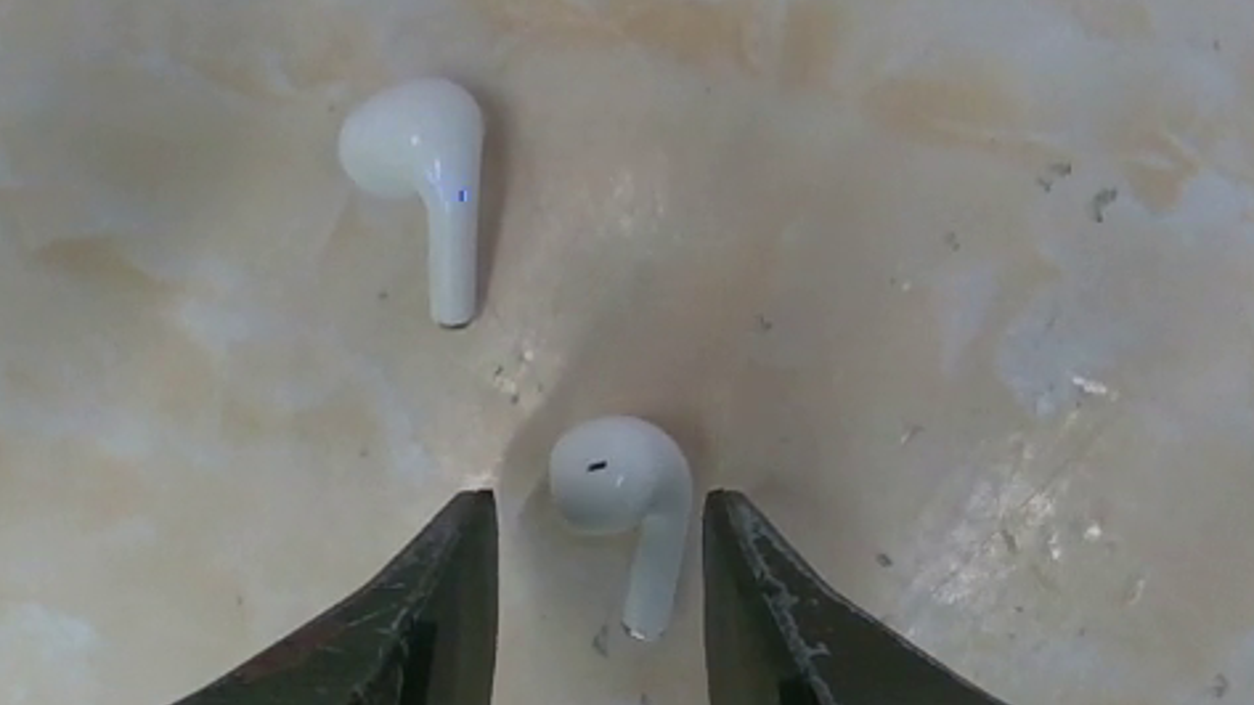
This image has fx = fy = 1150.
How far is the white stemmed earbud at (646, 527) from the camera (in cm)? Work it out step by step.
Physical span ≈ 2.6 cm
Edges: (588, 423), (678, 585)
Span in the image = √((678 − 588)² + (585 − 423)²) = 185 px
Distance = focal length × physical span ÷ span in the image = 1150 × 2.6 ÷ 185 = 16.2 cm
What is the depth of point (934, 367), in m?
0.151
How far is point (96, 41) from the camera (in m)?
0.156
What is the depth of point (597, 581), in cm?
16.1
